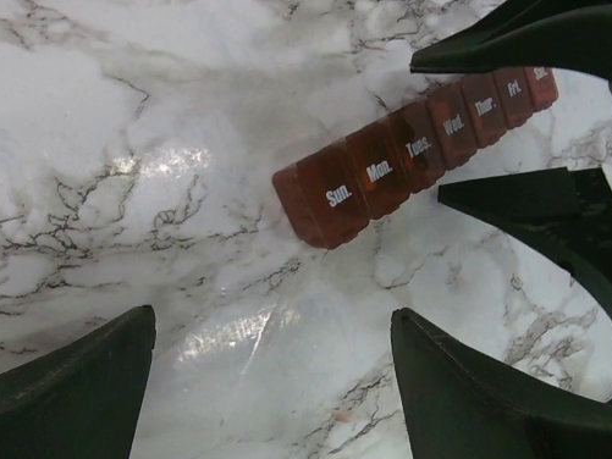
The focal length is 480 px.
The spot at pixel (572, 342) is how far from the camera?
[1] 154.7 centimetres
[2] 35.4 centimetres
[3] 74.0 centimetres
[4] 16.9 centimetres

[2] 35.4 centimetres

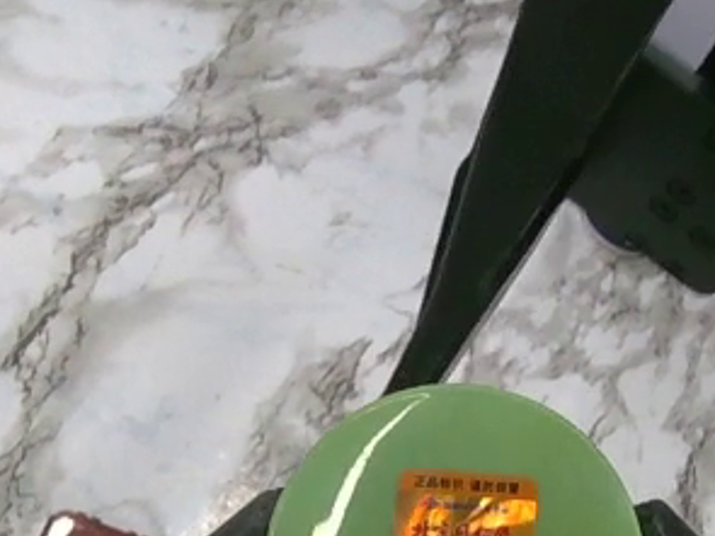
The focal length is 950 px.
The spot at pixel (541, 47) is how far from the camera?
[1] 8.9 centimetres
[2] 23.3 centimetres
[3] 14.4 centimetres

[3] 14.4 centimetres

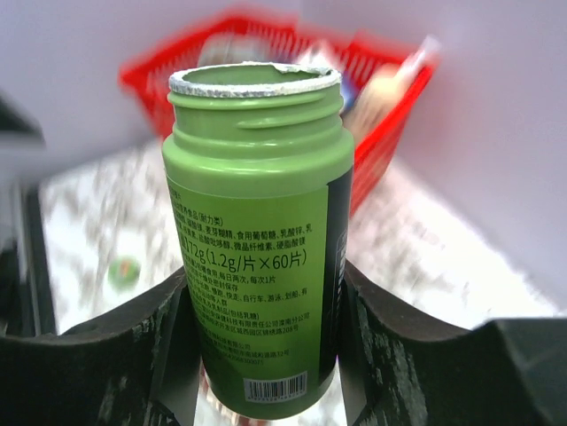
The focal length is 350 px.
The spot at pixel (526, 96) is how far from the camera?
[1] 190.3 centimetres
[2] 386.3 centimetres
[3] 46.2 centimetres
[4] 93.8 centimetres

[3] 46.2 centimetres

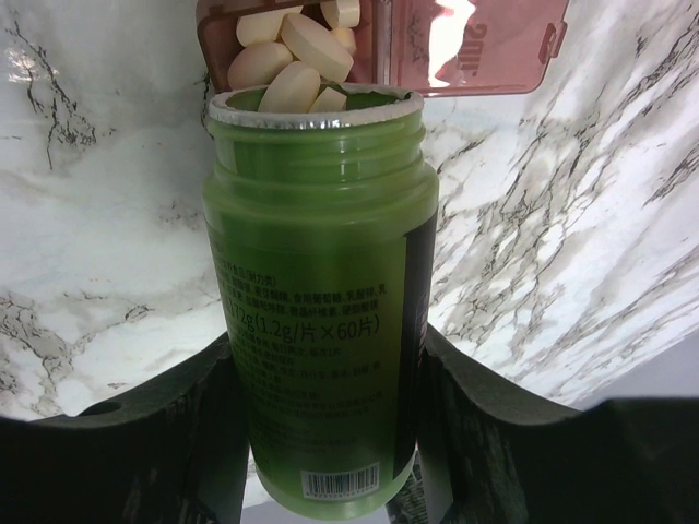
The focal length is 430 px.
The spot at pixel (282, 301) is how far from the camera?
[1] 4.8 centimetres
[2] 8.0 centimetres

[2] 8.0 centimetres

